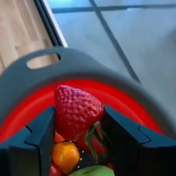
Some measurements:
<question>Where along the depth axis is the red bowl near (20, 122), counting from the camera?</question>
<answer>about 5.6 in</answer>
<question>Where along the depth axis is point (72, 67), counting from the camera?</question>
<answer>about 6.0 in</answer>
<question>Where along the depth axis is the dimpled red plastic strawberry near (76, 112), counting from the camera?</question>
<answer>about 3.7 in</answer>
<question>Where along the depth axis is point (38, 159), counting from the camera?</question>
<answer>about 2.4 in</answer>
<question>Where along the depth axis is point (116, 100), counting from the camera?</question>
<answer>about 7.5 in</answer>
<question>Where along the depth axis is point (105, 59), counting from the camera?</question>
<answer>about 64.3 in</answer>
